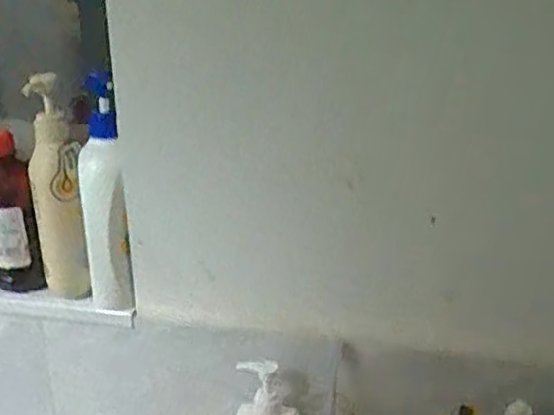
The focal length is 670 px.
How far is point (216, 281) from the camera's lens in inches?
27.31

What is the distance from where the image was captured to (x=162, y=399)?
74.1 cm

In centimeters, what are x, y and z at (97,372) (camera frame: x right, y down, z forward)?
(-20.1, 18.5, 75.2)

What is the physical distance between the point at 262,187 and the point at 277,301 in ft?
0.484

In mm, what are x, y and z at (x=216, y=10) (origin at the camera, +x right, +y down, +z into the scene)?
(-42, -138, 467)

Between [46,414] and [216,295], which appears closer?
[216,295]

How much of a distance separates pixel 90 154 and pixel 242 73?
0.265 meters

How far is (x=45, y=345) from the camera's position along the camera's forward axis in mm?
763

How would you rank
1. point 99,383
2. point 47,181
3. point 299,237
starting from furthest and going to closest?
point 99,383
point 47,181
point 299,237

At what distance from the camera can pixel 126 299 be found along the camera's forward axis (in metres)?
0.715

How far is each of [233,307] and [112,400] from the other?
0.646 ft

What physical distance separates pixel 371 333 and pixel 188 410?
22.6 cm

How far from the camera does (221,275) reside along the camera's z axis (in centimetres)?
68.8

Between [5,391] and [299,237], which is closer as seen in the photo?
[299,237]

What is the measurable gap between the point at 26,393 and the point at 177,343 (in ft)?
0.784

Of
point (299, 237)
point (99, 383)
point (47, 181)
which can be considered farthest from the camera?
point (99, 383)

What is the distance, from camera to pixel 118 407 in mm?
770

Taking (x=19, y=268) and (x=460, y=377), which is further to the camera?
(x=19, y=268)

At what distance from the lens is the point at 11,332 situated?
2.518ft

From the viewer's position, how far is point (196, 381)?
710 mm

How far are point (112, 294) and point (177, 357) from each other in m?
0.097

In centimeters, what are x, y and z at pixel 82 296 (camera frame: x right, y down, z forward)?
(-21.1, 9.7, 72.9)

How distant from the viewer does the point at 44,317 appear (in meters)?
0.745
